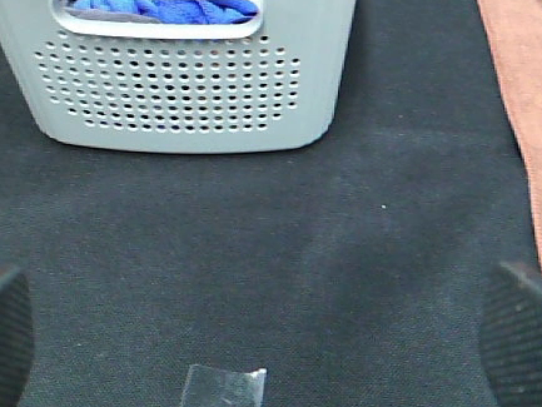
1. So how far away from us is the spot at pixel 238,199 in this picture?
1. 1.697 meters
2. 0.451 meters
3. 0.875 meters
2. 0.451 meters
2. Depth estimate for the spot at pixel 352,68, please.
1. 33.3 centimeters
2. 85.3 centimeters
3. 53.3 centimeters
3. 53.3 centimeters
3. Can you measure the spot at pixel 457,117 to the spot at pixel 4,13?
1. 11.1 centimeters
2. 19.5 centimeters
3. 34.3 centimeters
3. 34.3 centimeters
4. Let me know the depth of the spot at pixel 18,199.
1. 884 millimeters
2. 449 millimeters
2. 449 millimeters
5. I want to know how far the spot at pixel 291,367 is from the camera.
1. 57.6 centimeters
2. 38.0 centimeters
2. 38.0 centimeters
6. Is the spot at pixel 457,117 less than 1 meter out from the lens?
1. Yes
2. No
1. Yes
